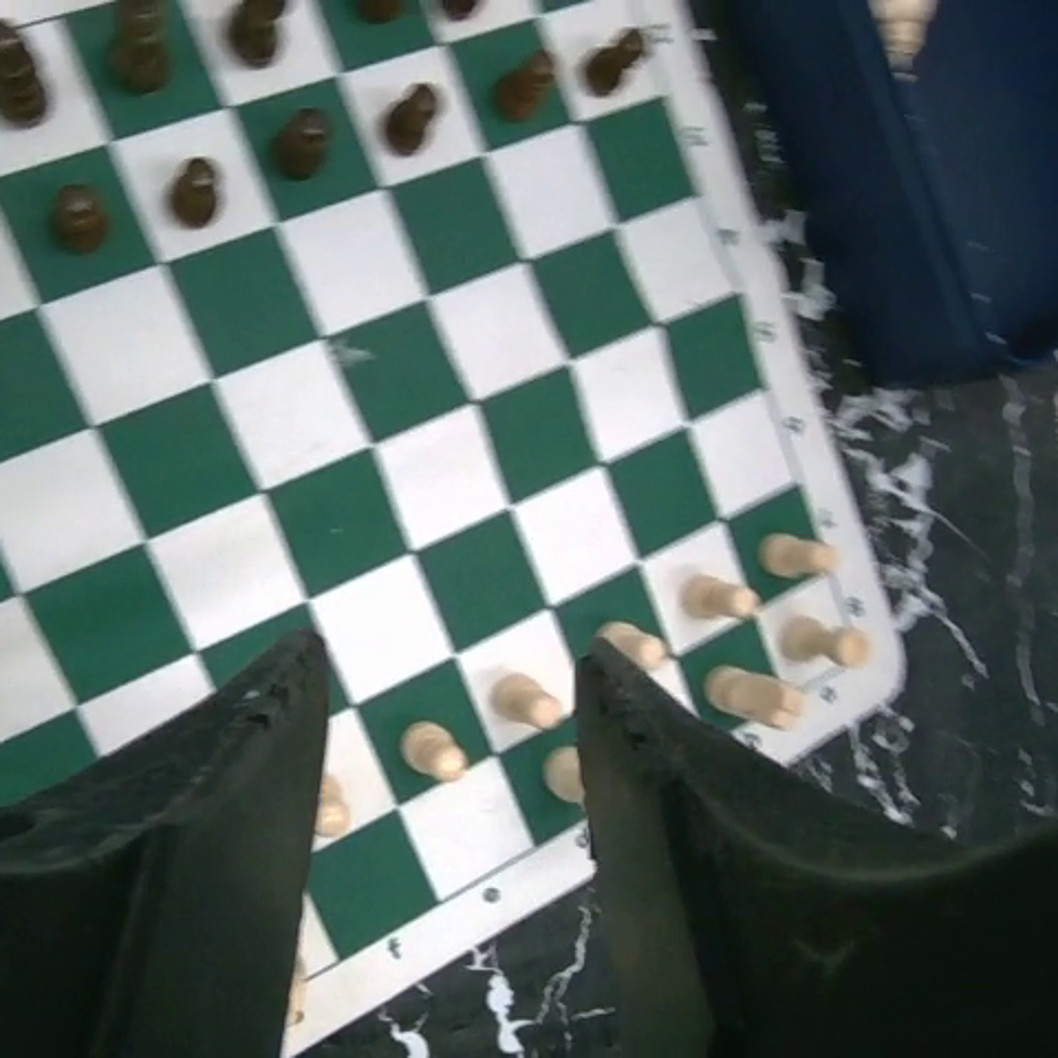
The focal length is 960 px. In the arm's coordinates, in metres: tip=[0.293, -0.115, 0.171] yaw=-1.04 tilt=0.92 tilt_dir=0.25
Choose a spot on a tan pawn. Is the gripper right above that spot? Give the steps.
Tan pawn: pixel (750, 695)
Spot straight below the gripper: (282, 593)
Error right in the image ≈ 0.155 m
Error up in the image ≈ -0.038 m
Image right, in the arm's axes = (cos(yaw), sin(yaw)) = (cos(-1.04), sin(-1.04)) = (0.506, -0.862)
Image up, in the arm's axes = (-sin(yaw), cos(yaw)) = (0.862, 0.506)
Move = error right × image right + error up × image up = 0.155 × (0.506, -0.862) + (-0.038) × (0.862, 0.506) = (0.046, -0.153) m
New position = tip + move = (0.293, -0.115) + (0.046, -0.153) = (0.339, -0.268) m
Length of the move = √(0.046² + (-0.153)²) = 0.160 m
Lined up (within 0.02 m)? 0.160 ≥ 0.02, so no
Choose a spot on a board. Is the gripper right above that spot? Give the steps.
Board: pixel (406, 413)
Spot straight below the gripper: (282, 593)
Error right in the image ≈ 0.039 m
Error up in the image ≈ 0.057 m
Image right, in the arm's axes = (cos(yaw), sin(yaw)) = (cos(-1.04), sin(-1.04)) = (0.506, -0.862)
Image up, in the arm's axes = (-sin(yaw), cos(yaw)) = (0.862, 0.506)
Move = error right × image right + error up × image up = 0.039 × (0.506, -0.862) + 0.057 × (0.862, 0.506) = (0.069, -0.005) m
New position = tip + move = (0.293, -0.115) + (0.069, -0.005) = (0.362, -0.120) m
Length of the move = √(0.069² + (-0.005)²) = 0.069 m
Lined up (within 0.02 m)? 0.069 ≥ 0.02, so no
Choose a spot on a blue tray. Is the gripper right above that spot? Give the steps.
Blue tray: pixel (1034, 177)
Spot straight below the gripper: (282, 593)
Error right in the image ≈ 0.306 m
Error up in the image ≈ 0.165 m
Image right, in the arm's axes = (cos(yaw), sin(yaw)) = (cos(-1.04), sin(-1.04)) = (0.506, -0.862)
Image up, in the arm's axes = (-sin(yaw), cos(yaw)) = (0.862, 0.506)
Move = error right × image right + error up × image up = 0.306 × (0.506, -0.862) + 0.165 × (0.862, 0.506) = (0.297, -0.180) m
New position = tip + move = (0.293, -0.115) + (0.297, -0.180) = (0.590, -0.295) m
Length of the move = √(0.297² + (-0.180)²) = 0.347 m
Lined up (within 0.02 m)? 0.347 ≥ 0.02, so no
